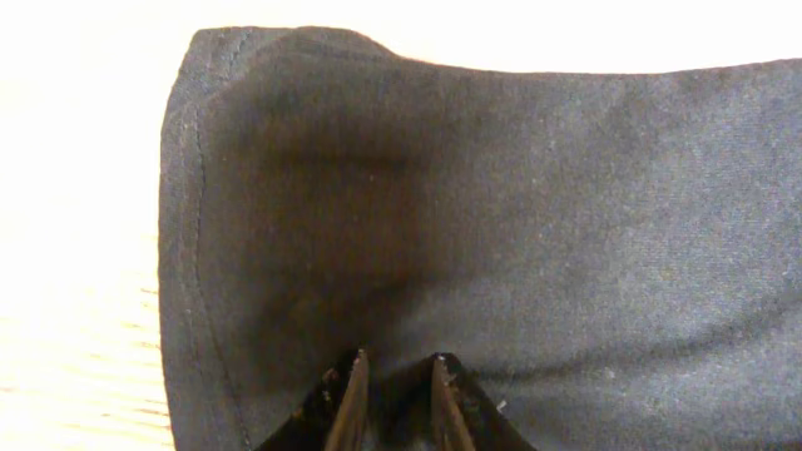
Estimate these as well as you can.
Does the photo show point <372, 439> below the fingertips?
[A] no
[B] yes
[B] yes
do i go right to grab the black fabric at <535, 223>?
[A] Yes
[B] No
[A] Yes
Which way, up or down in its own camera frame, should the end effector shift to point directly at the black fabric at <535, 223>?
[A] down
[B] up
[B] up
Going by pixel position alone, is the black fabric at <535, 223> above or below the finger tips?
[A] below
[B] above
[B] above
